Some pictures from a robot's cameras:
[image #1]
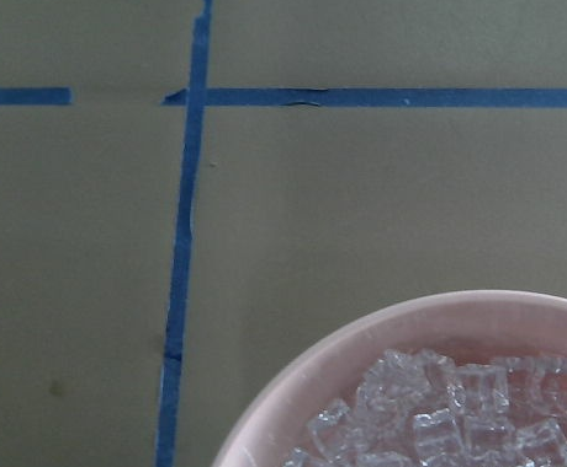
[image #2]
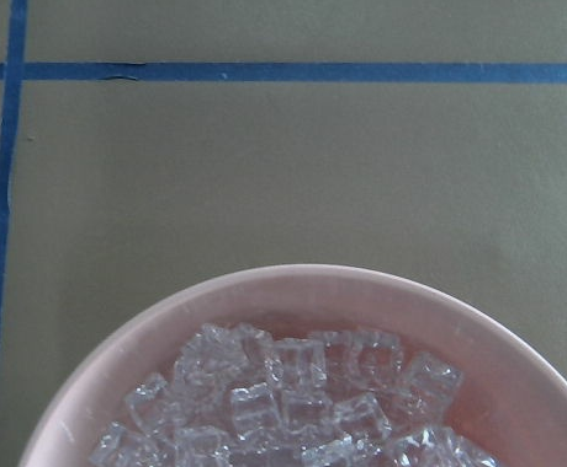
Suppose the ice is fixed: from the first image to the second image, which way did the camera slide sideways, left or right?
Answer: right
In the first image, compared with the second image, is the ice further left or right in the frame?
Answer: right
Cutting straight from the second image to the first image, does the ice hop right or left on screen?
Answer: right
